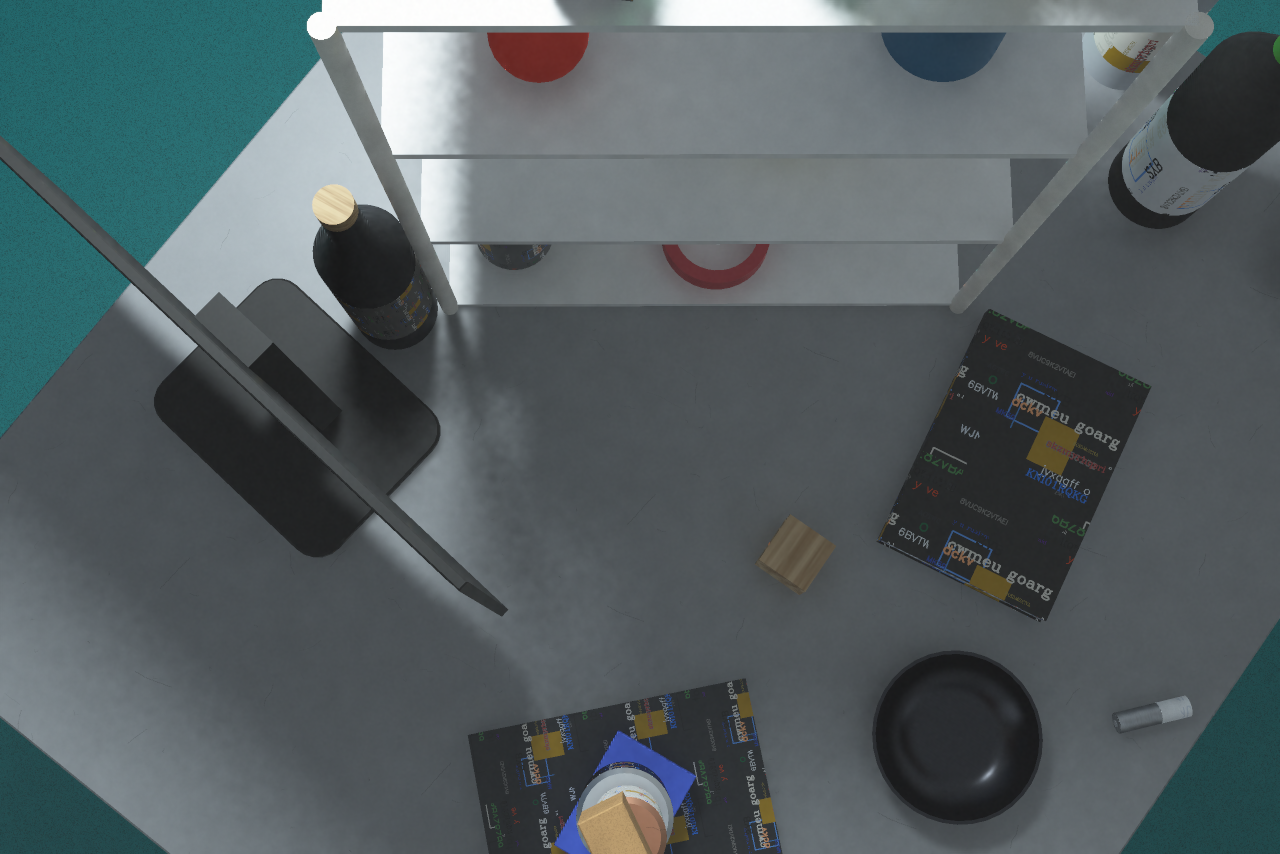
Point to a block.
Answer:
(795,555)

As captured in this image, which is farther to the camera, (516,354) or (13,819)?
(13,819)

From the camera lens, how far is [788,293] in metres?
1.376

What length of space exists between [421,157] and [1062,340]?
26.02 inches

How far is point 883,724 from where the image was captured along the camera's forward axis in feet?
4.265

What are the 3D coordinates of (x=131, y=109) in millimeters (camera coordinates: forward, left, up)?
(2237, 750, 468)

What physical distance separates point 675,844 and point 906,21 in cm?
75.7

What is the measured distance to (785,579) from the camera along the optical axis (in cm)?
130.2

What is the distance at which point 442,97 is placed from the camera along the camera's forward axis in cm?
99.5

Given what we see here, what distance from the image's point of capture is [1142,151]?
131.2 cm

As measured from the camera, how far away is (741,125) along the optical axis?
0.994 m

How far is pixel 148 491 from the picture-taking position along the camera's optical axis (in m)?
1.348

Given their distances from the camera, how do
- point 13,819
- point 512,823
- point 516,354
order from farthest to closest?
point 13,819
point 516,354
point 512,823

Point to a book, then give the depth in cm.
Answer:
(1014, 465), 133.9 cm

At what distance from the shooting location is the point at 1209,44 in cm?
227.0

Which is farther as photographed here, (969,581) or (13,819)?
(13,819)

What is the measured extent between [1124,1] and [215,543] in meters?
0.892

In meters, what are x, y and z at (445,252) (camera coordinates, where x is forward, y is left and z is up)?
(1.388, 0.178, 0.160)

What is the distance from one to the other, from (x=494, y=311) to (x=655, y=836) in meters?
0.545
